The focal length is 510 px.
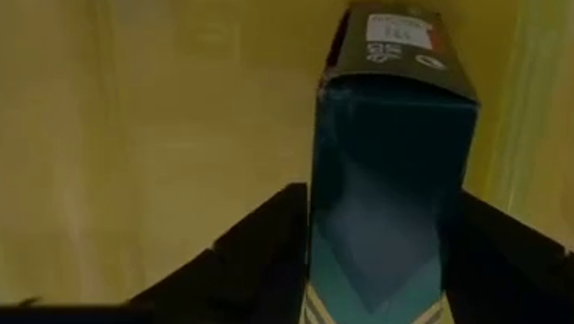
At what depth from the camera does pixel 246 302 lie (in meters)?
0.061

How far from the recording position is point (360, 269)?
0.305ft

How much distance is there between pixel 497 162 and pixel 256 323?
12.5 cm

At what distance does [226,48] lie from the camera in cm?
15.6

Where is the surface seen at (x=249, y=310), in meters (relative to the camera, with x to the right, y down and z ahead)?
(-0.004, 0.017, 0.060)

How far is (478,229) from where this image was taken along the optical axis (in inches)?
3.21

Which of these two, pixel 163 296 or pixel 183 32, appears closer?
pixel 163 296

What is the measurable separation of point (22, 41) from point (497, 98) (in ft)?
0.489

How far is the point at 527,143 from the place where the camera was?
15.7 cm

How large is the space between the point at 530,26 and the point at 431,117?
85 mm

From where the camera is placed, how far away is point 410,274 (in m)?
0.092

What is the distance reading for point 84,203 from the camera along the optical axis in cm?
19.4

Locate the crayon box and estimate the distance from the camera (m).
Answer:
[387,152], 0.082 m

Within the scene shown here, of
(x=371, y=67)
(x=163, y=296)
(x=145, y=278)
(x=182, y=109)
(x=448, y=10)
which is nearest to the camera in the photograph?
(x=163, y=296)

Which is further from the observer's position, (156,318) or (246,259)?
(246,259)

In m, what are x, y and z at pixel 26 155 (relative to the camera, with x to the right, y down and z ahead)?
(-0.090, -0.003, 0.186)

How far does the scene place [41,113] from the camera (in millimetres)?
177

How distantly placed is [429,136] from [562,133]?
0.098 metres
